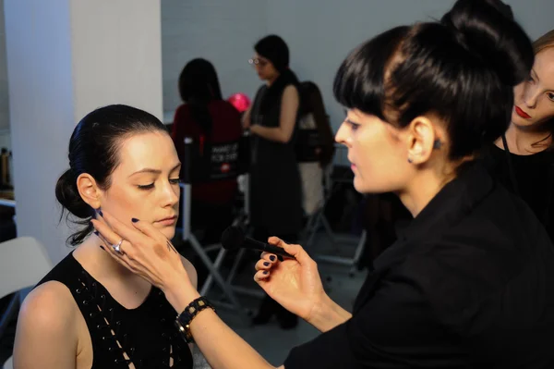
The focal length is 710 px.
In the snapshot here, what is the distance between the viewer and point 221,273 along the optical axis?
155 inches

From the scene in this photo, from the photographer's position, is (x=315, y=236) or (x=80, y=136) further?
(x=315, y=236)

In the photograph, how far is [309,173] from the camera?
371cm

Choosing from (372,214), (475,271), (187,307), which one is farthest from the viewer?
(372,214)

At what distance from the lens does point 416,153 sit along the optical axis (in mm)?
886

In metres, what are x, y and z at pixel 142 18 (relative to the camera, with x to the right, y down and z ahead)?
(-0.39, -0.47, 2.03)

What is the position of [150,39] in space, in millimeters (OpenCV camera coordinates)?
(-369, -422, 2061)

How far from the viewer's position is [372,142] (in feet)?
3.00

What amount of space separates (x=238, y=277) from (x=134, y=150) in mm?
2692

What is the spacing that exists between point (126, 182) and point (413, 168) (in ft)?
2.04

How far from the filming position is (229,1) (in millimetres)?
5074

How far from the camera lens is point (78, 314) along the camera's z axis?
1292mm

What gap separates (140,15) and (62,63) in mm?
274

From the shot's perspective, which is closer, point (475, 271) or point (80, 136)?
point (475, 271)

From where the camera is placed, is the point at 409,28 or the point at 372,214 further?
the point at 372,214

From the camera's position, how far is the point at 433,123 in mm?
871

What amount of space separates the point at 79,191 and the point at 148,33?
0.81m

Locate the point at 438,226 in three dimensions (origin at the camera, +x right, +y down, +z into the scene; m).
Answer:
(0.20, 0.05, 0.88)

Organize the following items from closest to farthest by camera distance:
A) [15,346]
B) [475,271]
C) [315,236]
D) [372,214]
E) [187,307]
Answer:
1. [475,271]
2. [187,307]
3. [15,346]
4. [372,214]
5. [315,236]

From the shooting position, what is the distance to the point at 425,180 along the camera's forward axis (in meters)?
0.93

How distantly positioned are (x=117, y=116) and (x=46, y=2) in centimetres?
69

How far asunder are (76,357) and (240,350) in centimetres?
43

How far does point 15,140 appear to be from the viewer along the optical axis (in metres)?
2.10
